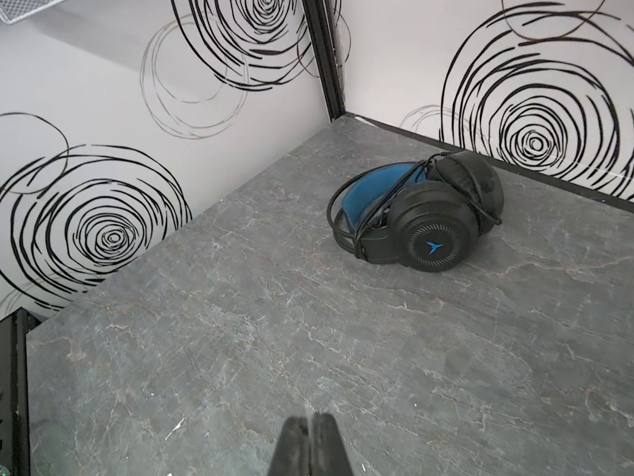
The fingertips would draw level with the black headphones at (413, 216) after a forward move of 285 millimetres.
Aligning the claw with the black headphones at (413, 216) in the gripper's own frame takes 121 millimetres to the right and 69 millimetres down.
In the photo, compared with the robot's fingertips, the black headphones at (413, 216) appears higher.
